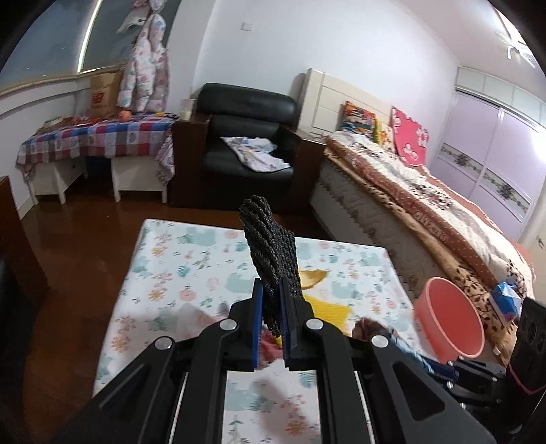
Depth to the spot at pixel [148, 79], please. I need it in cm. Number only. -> 91.7
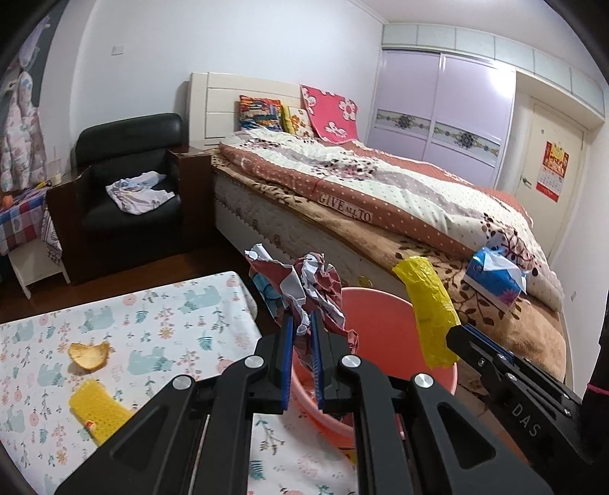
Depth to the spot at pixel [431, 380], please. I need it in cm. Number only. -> 6.3
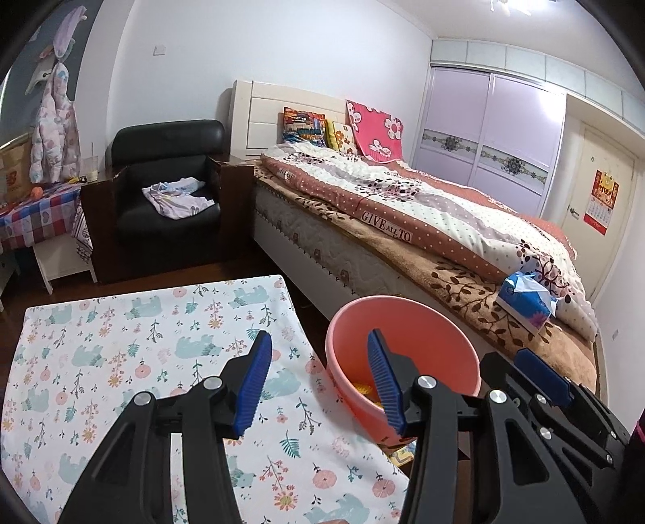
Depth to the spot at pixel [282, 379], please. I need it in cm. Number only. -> 27.5
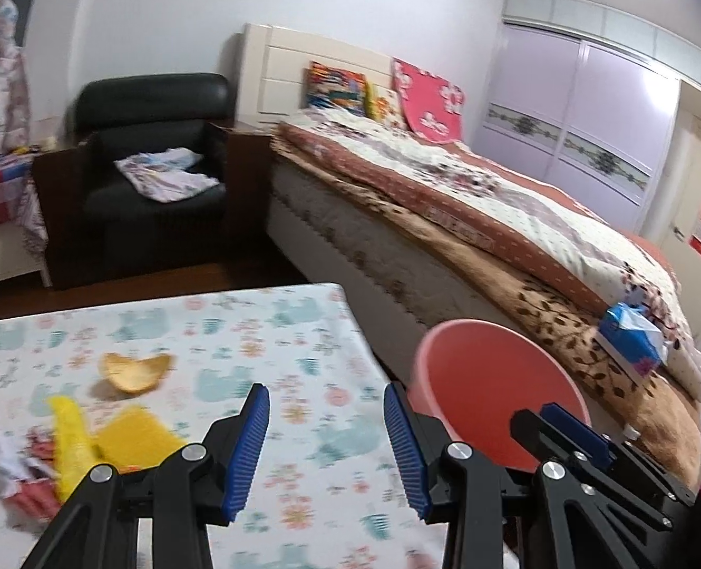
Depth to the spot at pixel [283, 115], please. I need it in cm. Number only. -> 162.4
